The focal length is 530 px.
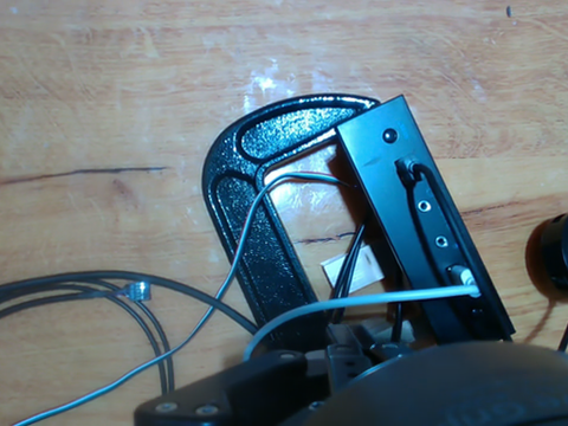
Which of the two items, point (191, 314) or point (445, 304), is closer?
point (445, 304)

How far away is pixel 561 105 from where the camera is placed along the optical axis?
39.5cm

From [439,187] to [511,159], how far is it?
0.379 ft

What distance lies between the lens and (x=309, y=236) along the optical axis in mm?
388

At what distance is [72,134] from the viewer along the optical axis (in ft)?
1.273

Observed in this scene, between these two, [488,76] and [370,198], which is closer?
[370,198]

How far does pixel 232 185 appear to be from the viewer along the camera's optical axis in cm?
38.0

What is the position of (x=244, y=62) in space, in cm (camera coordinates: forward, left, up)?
(39.1, 2.9, 11.0)

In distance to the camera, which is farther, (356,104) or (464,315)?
(356,104)

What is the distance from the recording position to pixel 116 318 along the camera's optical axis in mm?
384

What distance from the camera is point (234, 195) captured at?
1.247ft

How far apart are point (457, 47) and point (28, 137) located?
0.319m

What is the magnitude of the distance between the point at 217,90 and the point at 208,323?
17.0 centimetres

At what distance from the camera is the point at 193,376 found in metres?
0.385

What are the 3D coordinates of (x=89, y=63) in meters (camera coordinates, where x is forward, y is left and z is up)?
(0.390, 0.144, 0.111)

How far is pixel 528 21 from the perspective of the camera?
39.7 centimetres

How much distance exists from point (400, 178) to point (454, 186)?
0.317 feet

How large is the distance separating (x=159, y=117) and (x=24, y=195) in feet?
0.377

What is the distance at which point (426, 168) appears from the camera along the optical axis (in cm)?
30.7

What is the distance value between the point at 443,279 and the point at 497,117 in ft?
0.491

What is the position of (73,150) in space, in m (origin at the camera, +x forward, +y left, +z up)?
(0.388, 0.155, 0.046)
